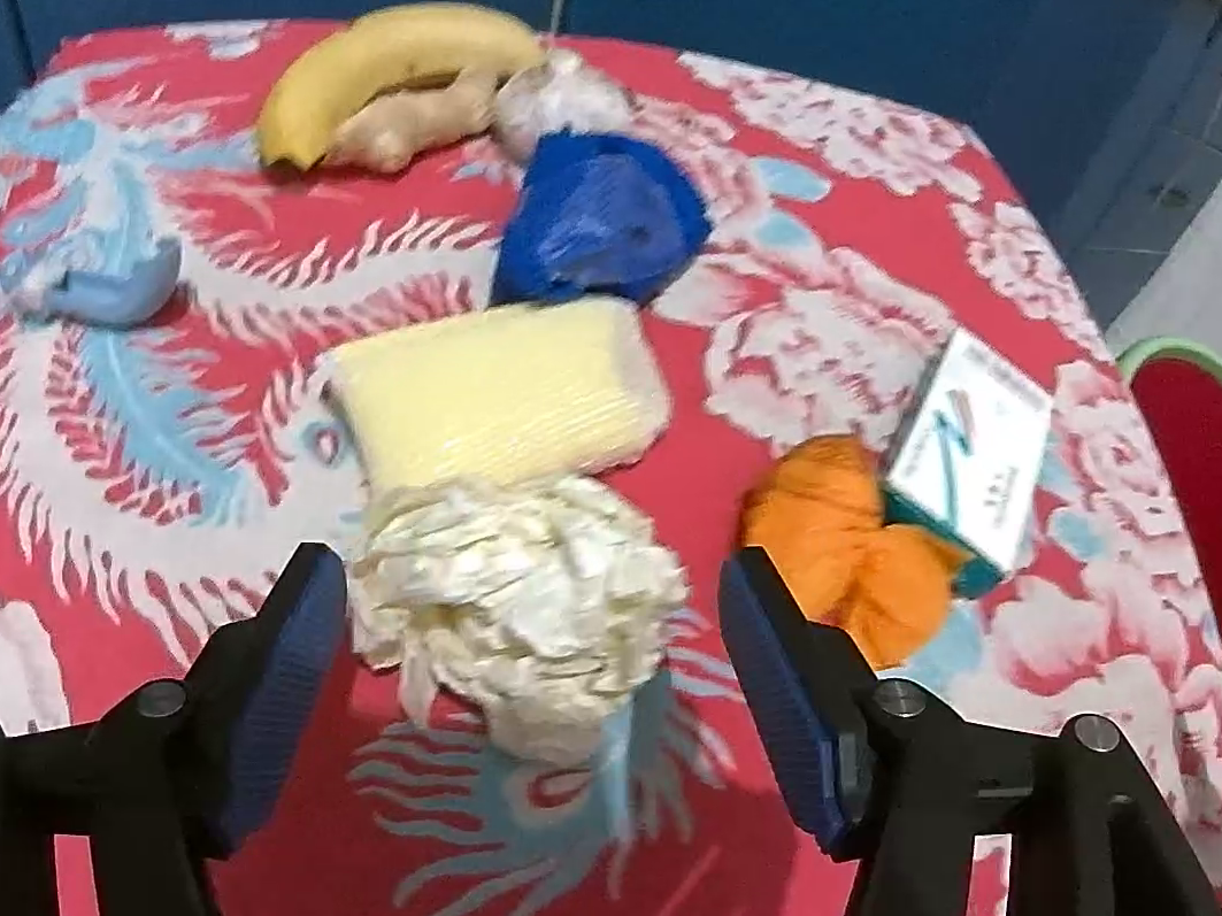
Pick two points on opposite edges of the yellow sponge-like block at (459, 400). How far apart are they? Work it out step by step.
Actual size ≈ 8.5 cm
Edge pixels: (346, 415), (658, 374)
Size in the image = sqrt((658 - 346)^2 + (415 - 374)^2) = 315 px
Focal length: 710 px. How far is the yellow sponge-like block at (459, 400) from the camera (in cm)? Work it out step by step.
Depth = focal length * actual size / size in the image = 710 * 8.5 / 315 = 19.2 cm
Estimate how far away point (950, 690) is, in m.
0.16
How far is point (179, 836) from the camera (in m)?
0.05
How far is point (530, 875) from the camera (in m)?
0.13
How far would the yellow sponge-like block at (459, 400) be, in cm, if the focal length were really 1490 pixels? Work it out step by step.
Depth = focal length * actual size / size in the image = 1490 * 8.5 / 315 = 40.2 cm
